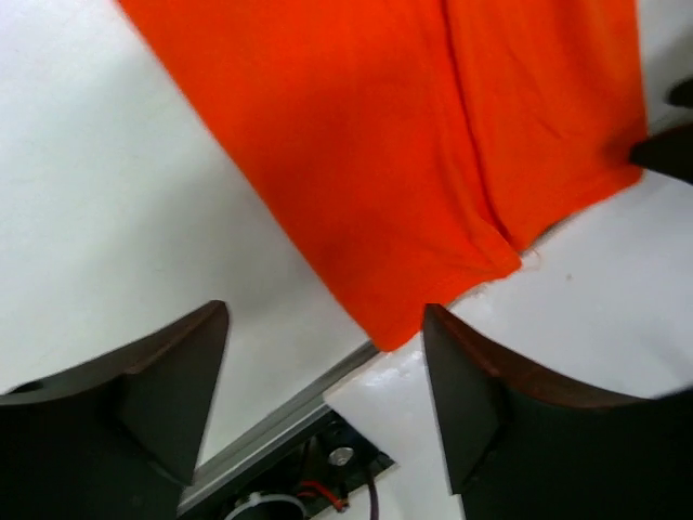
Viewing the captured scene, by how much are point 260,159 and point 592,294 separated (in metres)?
0.28

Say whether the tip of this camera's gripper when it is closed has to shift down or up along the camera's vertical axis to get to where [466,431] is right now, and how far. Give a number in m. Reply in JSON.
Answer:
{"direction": "down", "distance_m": 0.022}

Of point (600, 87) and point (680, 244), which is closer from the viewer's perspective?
point (600, 87)

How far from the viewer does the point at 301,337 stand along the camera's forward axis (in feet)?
0.88

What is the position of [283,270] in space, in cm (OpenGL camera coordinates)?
(-3.1, -0.3, -24.0)

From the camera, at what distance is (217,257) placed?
0.22m

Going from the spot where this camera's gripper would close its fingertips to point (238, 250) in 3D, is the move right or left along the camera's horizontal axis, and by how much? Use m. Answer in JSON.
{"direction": "left", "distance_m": 0.047}

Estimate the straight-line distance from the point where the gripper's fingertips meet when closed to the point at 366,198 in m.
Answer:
0.10

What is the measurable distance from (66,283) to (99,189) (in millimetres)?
53

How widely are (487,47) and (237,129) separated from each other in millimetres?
126

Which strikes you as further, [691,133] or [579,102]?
[579,102]

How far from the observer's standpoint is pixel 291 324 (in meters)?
0.26

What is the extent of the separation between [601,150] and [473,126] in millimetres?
99

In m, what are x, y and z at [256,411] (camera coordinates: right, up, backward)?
(-0.056, -0.100, -0.289)

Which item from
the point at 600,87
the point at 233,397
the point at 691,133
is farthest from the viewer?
the point at 233,397

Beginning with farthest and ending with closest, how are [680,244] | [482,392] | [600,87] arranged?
[680,244] > [600,87] > [482,392]

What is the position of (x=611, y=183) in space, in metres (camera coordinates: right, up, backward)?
(0.176, 0.052, -0.272)

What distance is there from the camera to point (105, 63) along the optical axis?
0.17 m

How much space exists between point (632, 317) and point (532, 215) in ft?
0.60

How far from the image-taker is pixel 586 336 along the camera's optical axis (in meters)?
0.35

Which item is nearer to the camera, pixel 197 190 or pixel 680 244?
pixel 197 190

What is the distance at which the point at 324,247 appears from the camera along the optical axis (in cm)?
23.4

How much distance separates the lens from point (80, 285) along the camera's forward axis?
0.687 feet

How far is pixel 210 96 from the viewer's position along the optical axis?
0.18 m

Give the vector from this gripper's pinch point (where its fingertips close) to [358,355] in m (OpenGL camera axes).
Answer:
(0.019, -0.046, -0.142)

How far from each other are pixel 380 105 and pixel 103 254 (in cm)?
15.2

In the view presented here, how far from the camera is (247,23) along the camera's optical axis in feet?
0.56
